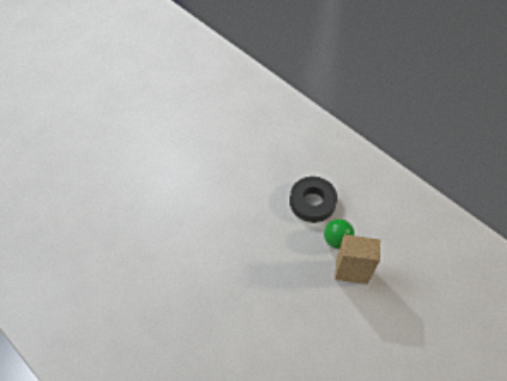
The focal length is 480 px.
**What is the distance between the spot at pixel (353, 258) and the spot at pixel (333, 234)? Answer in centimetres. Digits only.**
6.7

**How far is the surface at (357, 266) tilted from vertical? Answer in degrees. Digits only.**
1

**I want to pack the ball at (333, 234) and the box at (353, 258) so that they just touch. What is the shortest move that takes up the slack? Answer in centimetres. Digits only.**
0.9

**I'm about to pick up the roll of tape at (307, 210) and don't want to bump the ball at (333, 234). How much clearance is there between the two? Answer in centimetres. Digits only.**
1.6

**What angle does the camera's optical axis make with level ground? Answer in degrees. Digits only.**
57

